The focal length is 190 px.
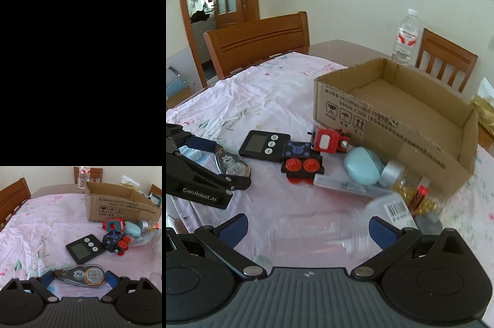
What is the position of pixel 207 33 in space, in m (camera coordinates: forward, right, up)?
(0.345, -0.327, 0.379)

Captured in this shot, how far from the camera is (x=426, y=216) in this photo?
0.17 m

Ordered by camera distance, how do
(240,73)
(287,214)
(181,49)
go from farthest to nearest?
(181,49) → (240,73) → (287,214)

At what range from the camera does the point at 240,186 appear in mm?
200

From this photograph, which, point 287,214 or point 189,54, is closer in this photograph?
point 287,214

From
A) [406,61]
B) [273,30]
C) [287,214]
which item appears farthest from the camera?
[273,30]

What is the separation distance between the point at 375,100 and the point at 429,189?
0.21m

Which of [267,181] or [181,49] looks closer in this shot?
[267,181]

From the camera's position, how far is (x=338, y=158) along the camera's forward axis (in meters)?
0.27

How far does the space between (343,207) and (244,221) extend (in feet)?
0.43

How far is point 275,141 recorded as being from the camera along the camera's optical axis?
26.7 cm

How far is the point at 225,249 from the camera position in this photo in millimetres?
61

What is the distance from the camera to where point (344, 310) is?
3.8cm

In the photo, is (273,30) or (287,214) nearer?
(287,214)

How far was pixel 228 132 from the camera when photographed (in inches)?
10.89

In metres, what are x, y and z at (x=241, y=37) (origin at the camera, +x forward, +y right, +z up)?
(0.446, -0.265, 0.409)

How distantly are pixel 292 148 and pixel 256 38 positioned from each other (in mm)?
513

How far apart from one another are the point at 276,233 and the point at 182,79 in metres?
1.71

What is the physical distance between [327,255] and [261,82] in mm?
384

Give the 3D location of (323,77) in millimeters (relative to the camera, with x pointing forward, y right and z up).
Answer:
(264, -7, 132)

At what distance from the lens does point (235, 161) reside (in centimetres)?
23.3

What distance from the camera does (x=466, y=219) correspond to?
0.23m

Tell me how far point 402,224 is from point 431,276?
0.349 feet
